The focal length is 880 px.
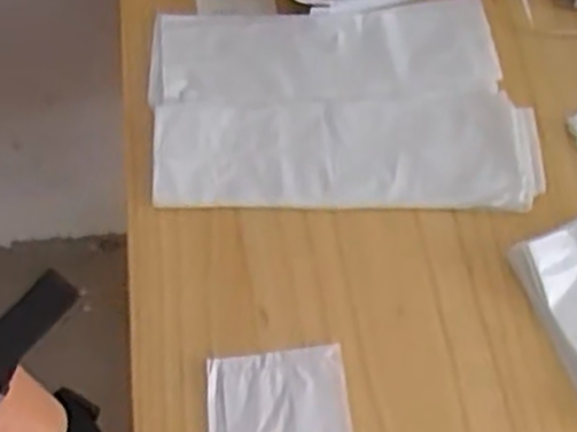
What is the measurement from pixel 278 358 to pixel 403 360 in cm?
7.7

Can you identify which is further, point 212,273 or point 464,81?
point 464,81

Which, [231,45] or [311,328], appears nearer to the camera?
[311,328]

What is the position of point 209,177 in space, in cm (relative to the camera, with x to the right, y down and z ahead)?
(-5.3, -2.6, 59.0)

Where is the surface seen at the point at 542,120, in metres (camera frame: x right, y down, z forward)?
(0.183, -0.069, 0.624)

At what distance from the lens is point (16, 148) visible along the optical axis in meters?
0.910

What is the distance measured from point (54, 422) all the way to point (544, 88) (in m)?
0.431

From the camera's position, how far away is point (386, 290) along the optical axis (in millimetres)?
560

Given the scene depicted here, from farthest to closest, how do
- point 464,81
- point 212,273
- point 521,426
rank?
1. point 464,81
2. point 212,273
3. point 521,426

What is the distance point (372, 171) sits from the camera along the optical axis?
0.597 meters

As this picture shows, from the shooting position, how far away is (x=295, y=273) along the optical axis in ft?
1.858

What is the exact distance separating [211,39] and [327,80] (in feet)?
0.303

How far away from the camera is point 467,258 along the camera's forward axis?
0.570 m

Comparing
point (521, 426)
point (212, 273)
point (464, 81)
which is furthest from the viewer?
point (464, 81)

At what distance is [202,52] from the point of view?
0.640 m

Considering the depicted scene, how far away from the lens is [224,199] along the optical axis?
1.926ft

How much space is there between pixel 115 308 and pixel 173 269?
22.24 inches

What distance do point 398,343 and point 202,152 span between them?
7.26 inches

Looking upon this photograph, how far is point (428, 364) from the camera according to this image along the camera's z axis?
536 millimetres

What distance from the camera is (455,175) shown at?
591 millimetres

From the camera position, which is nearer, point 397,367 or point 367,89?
point 397,367

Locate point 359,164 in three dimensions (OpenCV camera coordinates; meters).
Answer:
(0.049, -0.035, 0.599)

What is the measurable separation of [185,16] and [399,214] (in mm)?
225
